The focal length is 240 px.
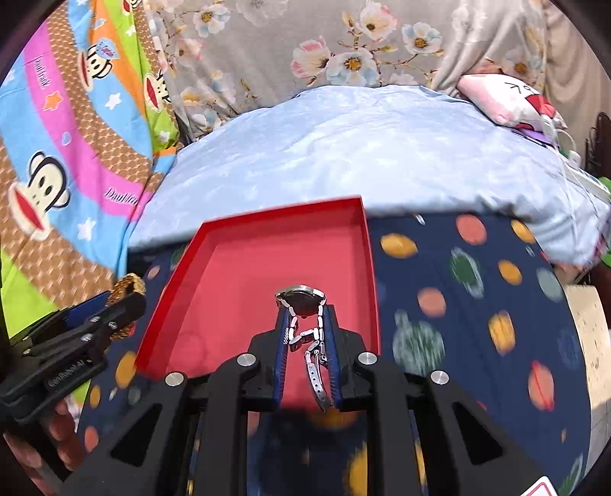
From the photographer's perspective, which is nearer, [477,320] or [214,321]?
[477,320]

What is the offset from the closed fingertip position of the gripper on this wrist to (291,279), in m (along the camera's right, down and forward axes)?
(-0.019, -0.009, 0.158)

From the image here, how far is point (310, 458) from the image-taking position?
14.4cm

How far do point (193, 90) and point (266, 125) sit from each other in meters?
0.496

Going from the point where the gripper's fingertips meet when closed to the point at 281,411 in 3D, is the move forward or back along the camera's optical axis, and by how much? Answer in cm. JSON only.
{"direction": "forward", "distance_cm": 4.9}

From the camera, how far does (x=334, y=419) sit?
165mm

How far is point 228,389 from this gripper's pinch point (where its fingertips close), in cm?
7.5

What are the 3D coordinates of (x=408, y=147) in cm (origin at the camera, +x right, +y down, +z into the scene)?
(21.0, -22.8, 42.1)

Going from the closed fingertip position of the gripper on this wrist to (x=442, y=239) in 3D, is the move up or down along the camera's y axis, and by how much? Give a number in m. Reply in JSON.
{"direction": "up", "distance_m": 0.059}

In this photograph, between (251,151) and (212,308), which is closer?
(212,308)

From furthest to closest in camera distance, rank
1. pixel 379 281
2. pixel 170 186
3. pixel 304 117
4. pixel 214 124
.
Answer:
pixel 214 124 → pixel 304 117 → pixel 170 186 → pixel 379 281

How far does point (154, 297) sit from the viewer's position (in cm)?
32.8

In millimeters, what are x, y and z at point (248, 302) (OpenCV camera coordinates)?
(-70, 55, 276)

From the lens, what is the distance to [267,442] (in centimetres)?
15.9

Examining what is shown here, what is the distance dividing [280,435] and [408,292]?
0.191m

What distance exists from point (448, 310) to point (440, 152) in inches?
13.34

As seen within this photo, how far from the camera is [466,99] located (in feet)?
2.112

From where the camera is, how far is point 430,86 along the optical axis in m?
0.714

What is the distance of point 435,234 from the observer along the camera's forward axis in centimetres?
27.8

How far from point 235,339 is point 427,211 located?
298 millimetres

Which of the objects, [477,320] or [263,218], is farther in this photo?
[263,218]

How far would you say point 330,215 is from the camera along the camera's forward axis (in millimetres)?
315

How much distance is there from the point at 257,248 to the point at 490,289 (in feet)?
1.037

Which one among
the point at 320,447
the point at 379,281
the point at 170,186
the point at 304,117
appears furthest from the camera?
the point at 304,117

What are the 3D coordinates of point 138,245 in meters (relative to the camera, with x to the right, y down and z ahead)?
(-0.354, -0.025, 0.405)

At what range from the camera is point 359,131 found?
527 millimetres

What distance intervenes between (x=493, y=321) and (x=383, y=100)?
0.837 m
